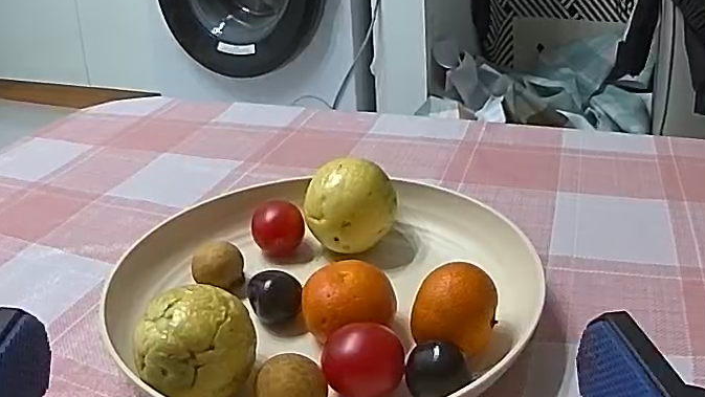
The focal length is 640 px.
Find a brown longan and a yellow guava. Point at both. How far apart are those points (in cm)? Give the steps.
Brown longan: at (289, 389), depth ≈ 21.2 cm
Yellow guava: at (351, 205), depth ≈ 31.0 cm
Offset across the image ≈ 6.1 cm
Depth offset = 31.0 - 21.2 = 9.8 cm
Total distance = sqrt(offset across the image^2 + depth offset^2) = sqrt(6.1^2 + 9.8^2) = 11.5 cm
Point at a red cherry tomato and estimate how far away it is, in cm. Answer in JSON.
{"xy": [362, 358], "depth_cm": 22.2}
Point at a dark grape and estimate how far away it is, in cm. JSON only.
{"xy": [436, 367], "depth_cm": 21.4}
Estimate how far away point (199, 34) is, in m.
1.552
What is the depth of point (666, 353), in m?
0.234
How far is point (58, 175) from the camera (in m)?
0.469
